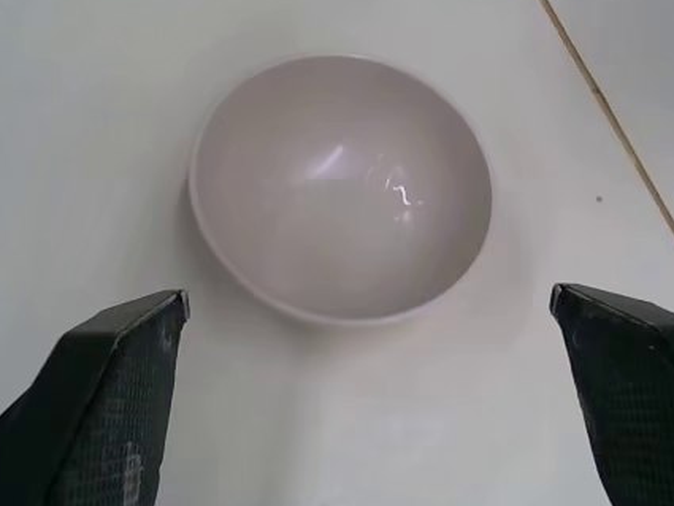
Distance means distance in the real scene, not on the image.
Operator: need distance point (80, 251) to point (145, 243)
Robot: Just about 2.8 centimeters.
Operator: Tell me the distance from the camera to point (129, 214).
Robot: 28.9 centimeters or so.
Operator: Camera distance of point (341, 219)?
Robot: That's 29.7 centimeters.
